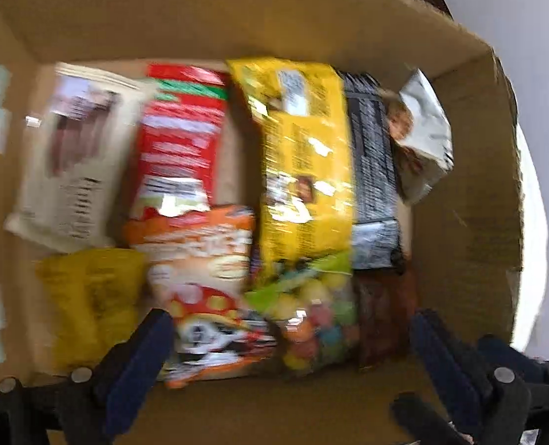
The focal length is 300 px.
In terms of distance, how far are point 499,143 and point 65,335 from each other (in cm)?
31.0

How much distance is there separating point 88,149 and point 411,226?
248 mm

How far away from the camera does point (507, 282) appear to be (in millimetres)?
155

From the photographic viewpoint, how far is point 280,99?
0.573 feet

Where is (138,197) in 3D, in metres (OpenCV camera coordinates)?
(-0.086, -0.016, 0.178)

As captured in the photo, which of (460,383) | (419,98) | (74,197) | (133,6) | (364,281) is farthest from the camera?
(364,281)

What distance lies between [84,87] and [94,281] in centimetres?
11.7

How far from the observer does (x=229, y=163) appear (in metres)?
0.207

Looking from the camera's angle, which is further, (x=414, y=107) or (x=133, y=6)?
(x=414, y=107)

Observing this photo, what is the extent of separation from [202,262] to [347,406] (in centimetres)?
12.5

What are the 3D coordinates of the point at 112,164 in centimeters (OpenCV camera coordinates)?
(-9.5, -3.4, 15.7)

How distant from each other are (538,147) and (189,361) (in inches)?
68.51

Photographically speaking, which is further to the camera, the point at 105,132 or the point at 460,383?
the point at 105,132

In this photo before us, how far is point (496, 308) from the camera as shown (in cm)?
16.1

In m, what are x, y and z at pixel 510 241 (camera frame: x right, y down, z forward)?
(0.155, 0.013, 0.155)

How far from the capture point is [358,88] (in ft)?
0.629

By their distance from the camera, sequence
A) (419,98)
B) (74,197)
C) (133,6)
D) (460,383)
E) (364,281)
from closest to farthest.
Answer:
(460,383) < (133,6) < (74,197) < (419,98) < (364,281)

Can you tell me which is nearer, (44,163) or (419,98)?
(44,163)

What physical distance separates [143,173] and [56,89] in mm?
85

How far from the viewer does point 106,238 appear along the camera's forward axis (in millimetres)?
163

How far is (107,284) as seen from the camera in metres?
0.146

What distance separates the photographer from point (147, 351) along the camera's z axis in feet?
0.283

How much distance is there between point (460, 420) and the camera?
0.060 metres
